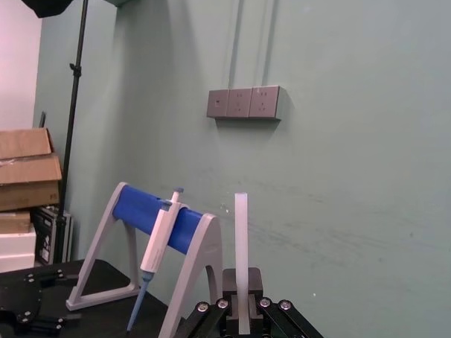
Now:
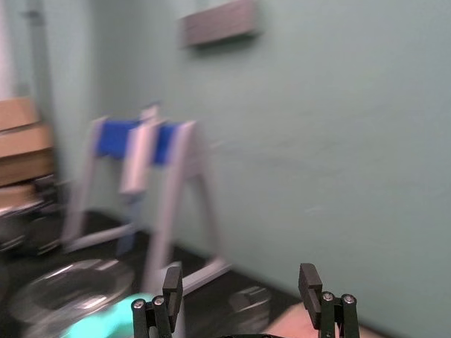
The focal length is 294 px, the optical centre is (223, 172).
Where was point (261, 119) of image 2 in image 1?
[272, 198]
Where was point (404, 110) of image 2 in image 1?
[411, 220]
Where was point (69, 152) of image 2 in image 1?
[78, 187]
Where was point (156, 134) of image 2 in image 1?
[173, 218]
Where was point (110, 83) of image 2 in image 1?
[132, 132]
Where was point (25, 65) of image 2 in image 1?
[54, 97]
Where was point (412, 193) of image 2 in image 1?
[414, 302]
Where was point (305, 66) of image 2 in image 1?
[320, 159]
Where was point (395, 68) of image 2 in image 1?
[405, 180]
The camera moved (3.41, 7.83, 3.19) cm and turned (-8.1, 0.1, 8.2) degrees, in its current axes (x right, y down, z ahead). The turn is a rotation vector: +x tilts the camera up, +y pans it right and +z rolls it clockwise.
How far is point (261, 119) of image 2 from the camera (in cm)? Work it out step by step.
Same point in image 1: (272, 198)
Lens distortion: small
Without the rotation = (272, 198) rotated by (8.1, -0.1, -8.2) degrees = (272, 149)
Parallax in y = 149 − 119 = 30 px
Pixels from centre = 149 − 172 = -23 px
Depth = (focal length × move down − pixels from centre × move ahead) / parallax = (294 × 7.83 − (-23) × 3.19) / 30 = (2302.02 − (-73.37)) / 30 = 2375.39 / 30 = 79.2 cm
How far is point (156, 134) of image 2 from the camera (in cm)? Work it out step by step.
Same point in image 1: (173, 218)
Lens distortion: small
Without the rotation = (173, 218) rotated by (8.1, -0.1, -8.2) degrees = (177, 183)
Parallax in y = 183 − 134 = 49 px
Pixels from centre = 183 − 172 = 11 px
Depth = (focal length × move down − pixels from centre × move ahead) / parallax = (294 × 7.83 − 11 × 3.19) / 49 = (2302.02 − 35.09) / 49 = 2266.93 / 49 = 46.3 cm
